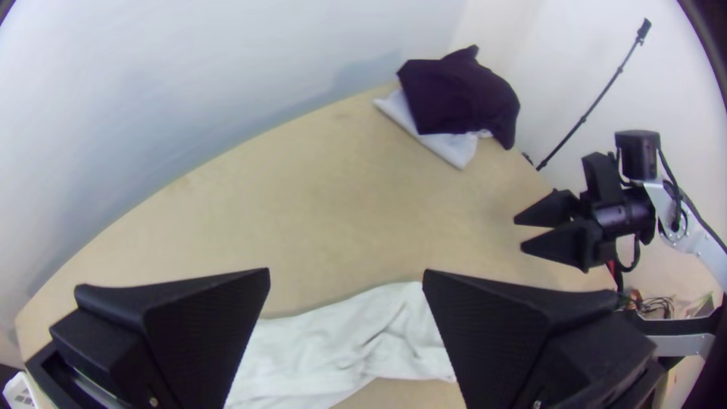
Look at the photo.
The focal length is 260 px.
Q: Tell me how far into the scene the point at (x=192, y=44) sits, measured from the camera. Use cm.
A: 30.9
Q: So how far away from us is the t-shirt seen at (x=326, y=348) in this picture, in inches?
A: 9.6
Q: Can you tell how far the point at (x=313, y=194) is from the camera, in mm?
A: 376
